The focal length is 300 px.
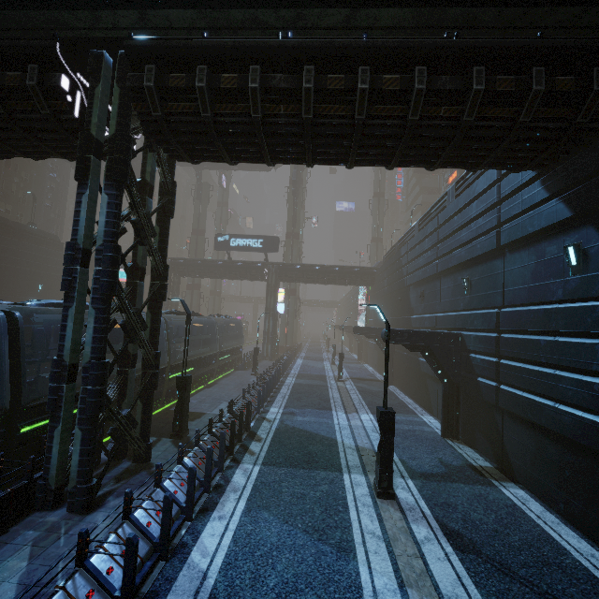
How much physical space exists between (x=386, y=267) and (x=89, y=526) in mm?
29376

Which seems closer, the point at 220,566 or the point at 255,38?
the point at 220,566

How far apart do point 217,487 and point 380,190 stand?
2335 inches

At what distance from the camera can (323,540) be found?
690 centimetres

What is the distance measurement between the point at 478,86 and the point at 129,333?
36.2 ft

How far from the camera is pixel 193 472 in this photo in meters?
7.29

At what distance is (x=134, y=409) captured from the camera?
13.5 m

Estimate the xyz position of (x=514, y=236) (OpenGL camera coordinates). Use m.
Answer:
(7.67, 2.26, -10.70)

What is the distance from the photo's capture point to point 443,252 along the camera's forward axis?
16.9 meters

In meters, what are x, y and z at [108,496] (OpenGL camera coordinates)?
(-5.15, -5.30, -8.05)

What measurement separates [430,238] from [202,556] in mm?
18840

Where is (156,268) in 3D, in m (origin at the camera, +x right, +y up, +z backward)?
(-4.80, 1.05, -10.07)

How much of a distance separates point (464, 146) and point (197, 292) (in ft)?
148

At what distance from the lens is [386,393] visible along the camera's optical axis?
9.00 m

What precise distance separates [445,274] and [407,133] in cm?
1085

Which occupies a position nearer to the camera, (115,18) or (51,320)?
(115,18)

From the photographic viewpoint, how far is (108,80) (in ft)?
27.4

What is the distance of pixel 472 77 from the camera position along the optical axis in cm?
710

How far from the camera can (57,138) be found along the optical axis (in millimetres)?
9344

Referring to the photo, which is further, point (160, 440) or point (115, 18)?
point (160, 440)

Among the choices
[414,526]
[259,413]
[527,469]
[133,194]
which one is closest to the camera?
[414,526]

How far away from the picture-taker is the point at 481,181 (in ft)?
43.1

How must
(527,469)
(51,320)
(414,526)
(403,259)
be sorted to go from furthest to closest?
(403,259)
(51,320)
(527,469)
(414,526)
